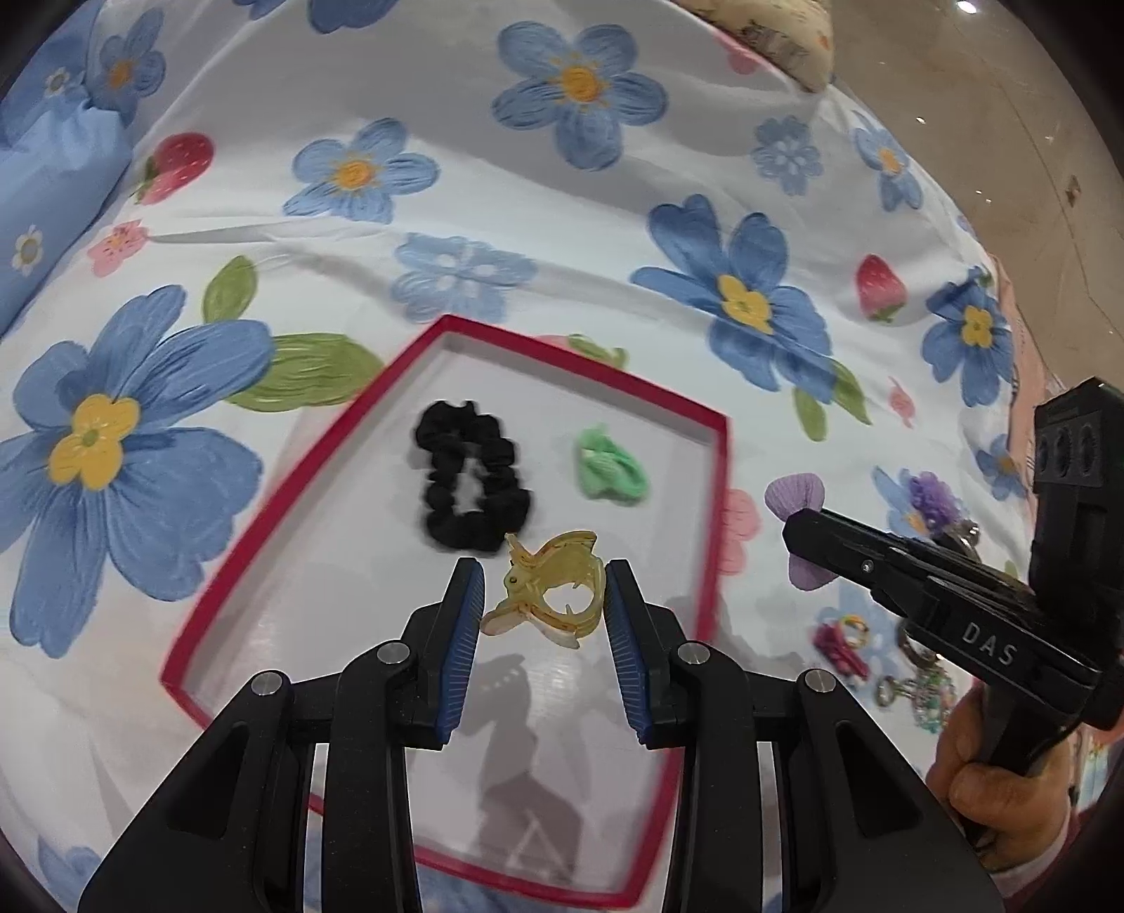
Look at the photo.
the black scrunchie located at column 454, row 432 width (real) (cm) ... 4.7
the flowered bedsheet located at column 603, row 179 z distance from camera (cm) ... 37.0
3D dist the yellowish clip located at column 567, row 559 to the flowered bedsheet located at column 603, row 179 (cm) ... 40.6
